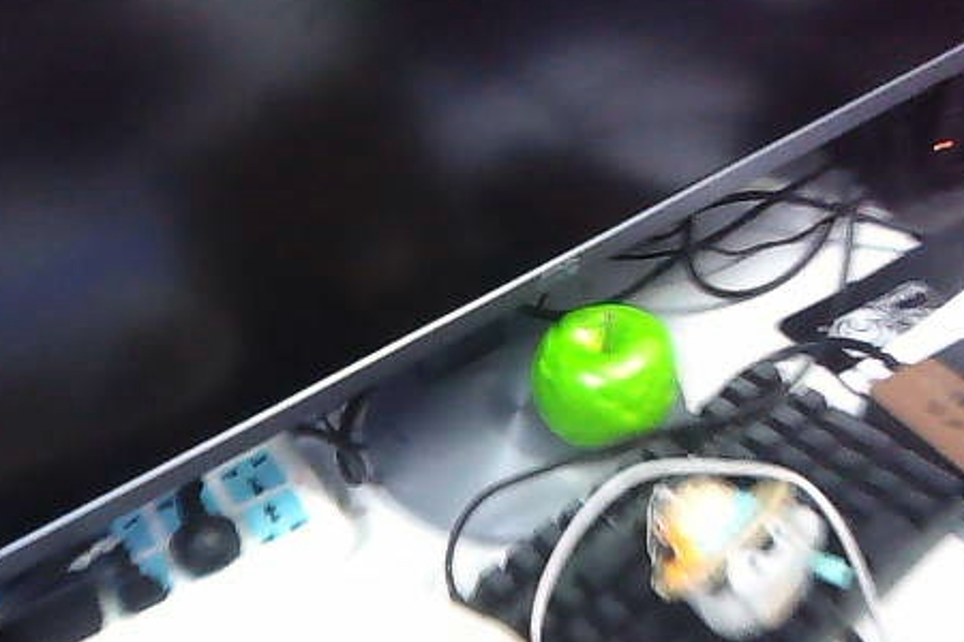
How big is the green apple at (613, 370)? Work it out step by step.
True span ≈ 7.6 cm
Endpoints: (535, 391), (672, 356)
Span in the image = √((672 − 535)² + (391 − 356)²) = 141 px
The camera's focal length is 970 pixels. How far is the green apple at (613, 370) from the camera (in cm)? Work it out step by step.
Distance from the camera = focal length × true span / span in the image = 970 × 7.6 / 141 = 52.3 cm
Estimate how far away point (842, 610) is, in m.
0.46
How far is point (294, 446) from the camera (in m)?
0.60
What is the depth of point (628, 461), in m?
0.52
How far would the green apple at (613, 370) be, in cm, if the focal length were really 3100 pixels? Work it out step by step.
Distance from the camera = focal length × true span / span in the image = 3100 × 7.6 / 141 = 167.1 cm
